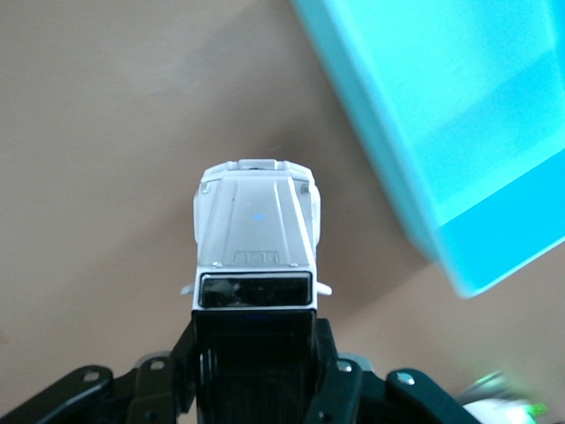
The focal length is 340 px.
**Question:** What's the camera depth reading for the spot at column 33, row 70?
**Answer:** Estimated at 27.4 cm.

**Question:** How far away does the spot at column 139, row 241 sit from the point where this was shot?
**Answer:** The depth is 33.6 cm.

**Question:** How far off is the spot at column 165, row 382 from the spot at column 491, row 104?
**Answer:** Straight line: 39.2 cm.

**Question:** Give me the range from the camera to the spot at column 313, row 250.
**Answer:** I'd estimate 13.2 cm.

**Question:** Can you tell how far the spot at column 165, row 382 is from the camera?
**Answer:** About 10.7 cm.

**Question:** How much is the distance from the spot at column 33, row 70 to the spot at column 313, row 250?
**Answer:** Roughly 28.8 cm in a straight line.

